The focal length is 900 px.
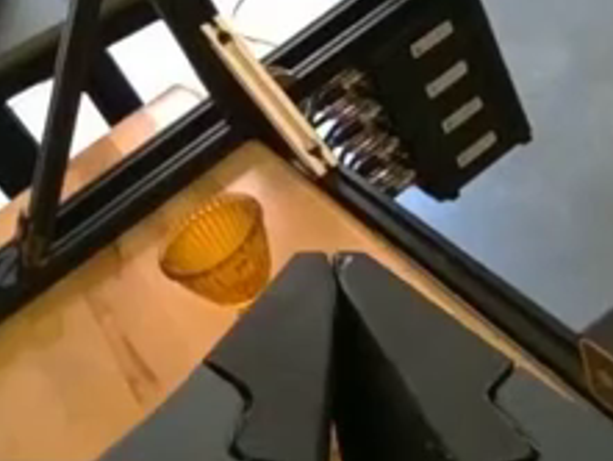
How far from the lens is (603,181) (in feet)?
5.821

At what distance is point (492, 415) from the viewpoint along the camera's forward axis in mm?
69

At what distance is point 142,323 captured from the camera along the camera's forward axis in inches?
25.93

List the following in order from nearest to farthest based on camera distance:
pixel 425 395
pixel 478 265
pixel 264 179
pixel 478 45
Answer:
pixel 425 395 < pixel 478 265 < pixel 264 179 < pixel 478 45

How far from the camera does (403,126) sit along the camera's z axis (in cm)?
82.4

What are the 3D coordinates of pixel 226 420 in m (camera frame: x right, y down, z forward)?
(-0.006, 0.014, 0.066)

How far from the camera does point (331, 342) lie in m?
0.082

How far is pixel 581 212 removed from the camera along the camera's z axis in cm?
173.8

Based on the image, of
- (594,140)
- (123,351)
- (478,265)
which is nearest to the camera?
(478,265)

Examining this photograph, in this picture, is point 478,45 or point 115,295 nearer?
point 115,295

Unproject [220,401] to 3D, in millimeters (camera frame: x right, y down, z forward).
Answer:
(-7, 13, 69)

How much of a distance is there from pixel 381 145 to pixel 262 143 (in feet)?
0.416

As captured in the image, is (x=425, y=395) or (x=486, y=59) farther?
(x=486, y=59)

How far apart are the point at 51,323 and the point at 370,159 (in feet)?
1.045

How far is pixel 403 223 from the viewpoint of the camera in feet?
1.992

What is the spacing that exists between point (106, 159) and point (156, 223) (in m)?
0.147

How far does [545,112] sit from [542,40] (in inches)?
11.85

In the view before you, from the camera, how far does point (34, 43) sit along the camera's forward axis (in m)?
1.001

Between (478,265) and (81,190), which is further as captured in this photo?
(81,190)

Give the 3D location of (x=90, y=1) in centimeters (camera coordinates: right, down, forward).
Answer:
(-16.5, -17.4, 65.8)

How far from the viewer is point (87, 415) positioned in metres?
0.612

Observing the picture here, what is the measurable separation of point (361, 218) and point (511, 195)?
1.273m

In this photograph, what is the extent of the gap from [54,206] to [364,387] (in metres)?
0.665
